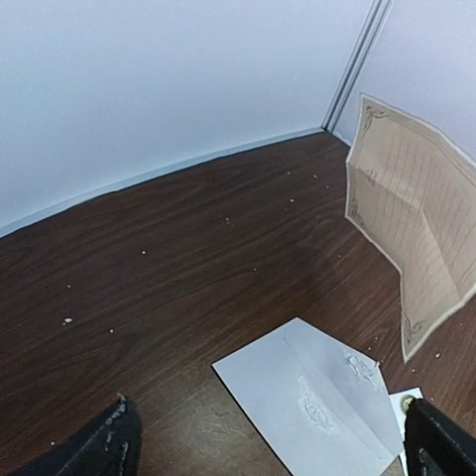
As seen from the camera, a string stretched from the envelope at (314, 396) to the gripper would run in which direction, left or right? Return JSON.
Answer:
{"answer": "left"}
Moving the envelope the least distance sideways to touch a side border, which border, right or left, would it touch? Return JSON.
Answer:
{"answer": "right"}
